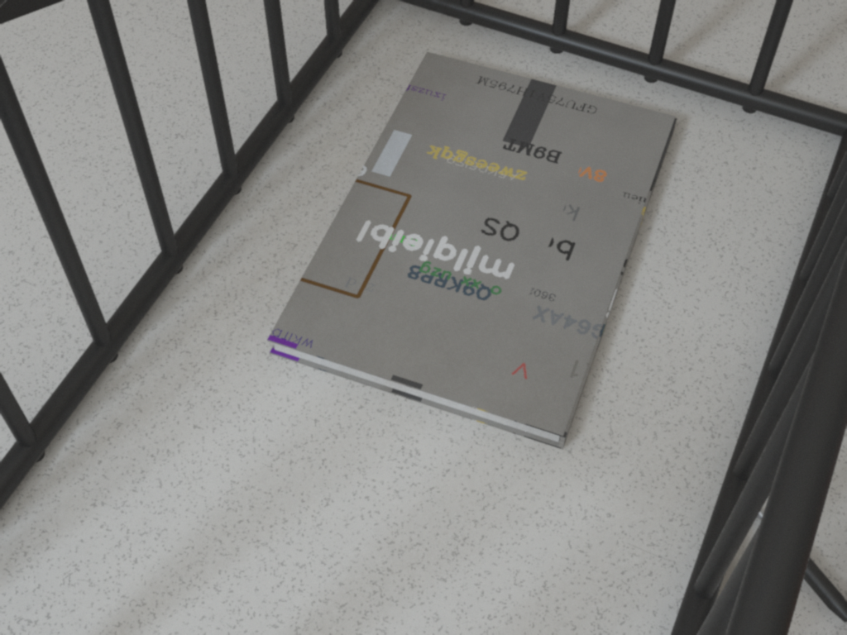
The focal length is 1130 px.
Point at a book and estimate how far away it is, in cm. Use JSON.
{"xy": [480, 247], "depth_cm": 48.4}
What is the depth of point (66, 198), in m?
0.513
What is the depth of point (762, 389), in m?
0.442
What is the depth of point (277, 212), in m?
0.508
